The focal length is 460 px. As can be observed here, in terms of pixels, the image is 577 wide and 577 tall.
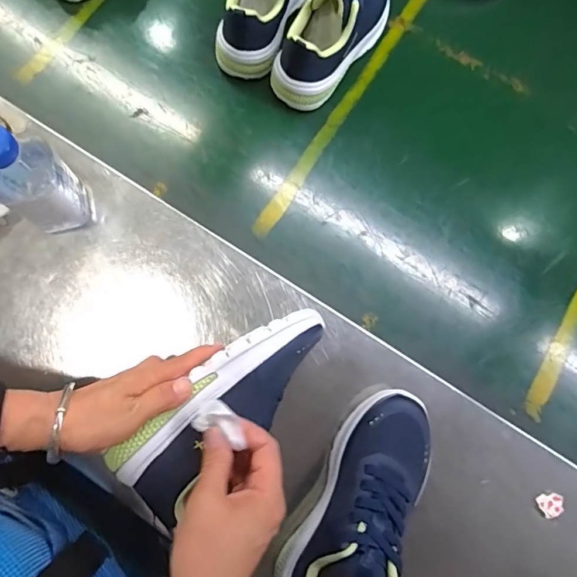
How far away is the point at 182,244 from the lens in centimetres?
49.3

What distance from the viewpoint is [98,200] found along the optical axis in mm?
489

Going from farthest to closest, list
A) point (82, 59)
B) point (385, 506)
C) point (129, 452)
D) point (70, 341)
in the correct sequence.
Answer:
point (82, 59) → point (70, 341) → point (385, 506) → point (129, 452)

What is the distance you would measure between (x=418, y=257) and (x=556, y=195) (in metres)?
0.186

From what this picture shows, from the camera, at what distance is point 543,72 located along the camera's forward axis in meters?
0.611

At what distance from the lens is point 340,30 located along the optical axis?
49.0 cm

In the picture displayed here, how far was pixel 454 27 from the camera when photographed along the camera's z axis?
0.609 meters

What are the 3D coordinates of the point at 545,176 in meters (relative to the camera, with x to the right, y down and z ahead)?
(0.308, -0.137, 0.571)

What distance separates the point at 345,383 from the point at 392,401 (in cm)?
5.7

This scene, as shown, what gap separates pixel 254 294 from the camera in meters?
0.492

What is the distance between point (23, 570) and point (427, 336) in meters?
0.424

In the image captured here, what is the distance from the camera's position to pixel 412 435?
445 millimetres

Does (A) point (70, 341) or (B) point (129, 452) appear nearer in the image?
(B) point (129, 452)

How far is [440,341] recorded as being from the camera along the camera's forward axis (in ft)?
1.749

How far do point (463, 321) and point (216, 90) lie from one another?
399 mm

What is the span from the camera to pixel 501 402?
0.527m

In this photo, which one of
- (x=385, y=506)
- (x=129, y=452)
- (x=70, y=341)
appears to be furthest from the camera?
(x=70, y=341)

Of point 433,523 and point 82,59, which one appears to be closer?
point 433,523

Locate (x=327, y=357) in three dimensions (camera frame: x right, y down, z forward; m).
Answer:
(0.039, 0.070, 0.492)

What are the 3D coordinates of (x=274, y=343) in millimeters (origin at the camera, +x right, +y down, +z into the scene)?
(-13, 45, 398)

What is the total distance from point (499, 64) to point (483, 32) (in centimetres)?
5.0

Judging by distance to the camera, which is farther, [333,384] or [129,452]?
[333,384]

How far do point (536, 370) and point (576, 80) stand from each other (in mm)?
383
